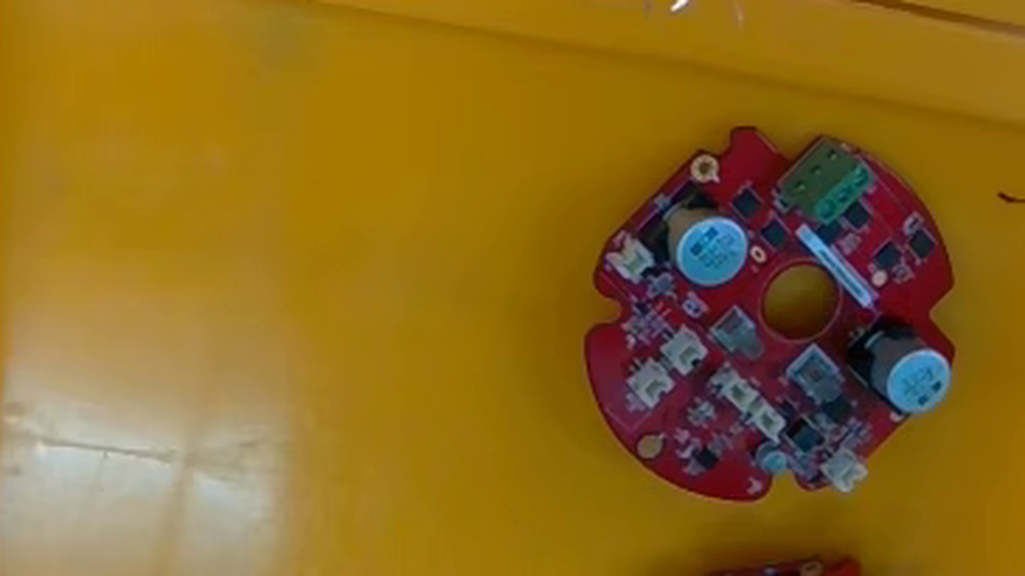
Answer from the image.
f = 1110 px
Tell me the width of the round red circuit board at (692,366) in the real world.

90 mm

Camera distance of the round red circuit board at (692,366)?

260 mm

